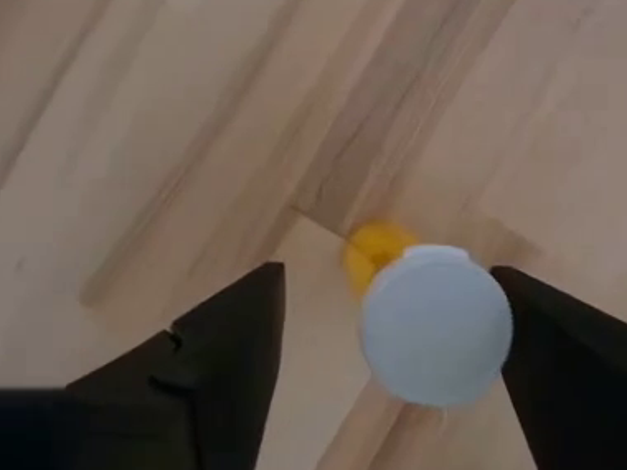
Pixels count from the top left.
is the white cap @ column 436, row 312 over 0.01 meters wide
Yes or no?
yes
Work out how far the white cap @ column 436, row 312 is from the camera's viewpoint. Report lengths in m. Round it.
The z-distance from the camera to the white cap @ column 436, row 312 is 0.09 meters.
